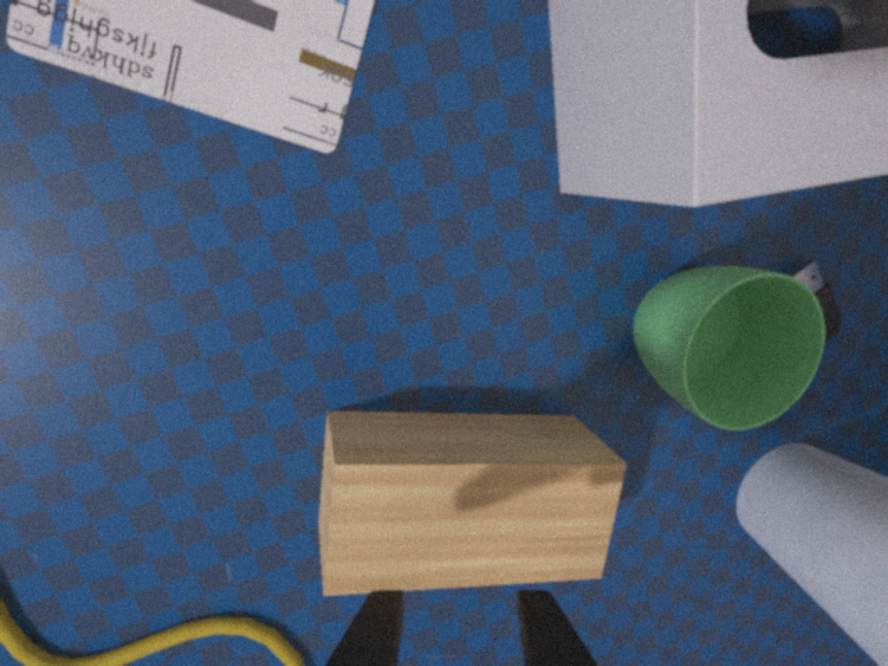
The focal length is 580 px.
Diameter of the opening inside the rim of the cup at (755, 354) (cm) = 5.0
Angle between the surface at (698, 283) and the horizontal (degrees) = 85
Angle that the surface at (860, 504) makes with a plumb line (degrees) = 6
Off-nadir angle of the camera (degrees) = 21
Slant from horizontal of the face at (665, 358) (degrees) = 87
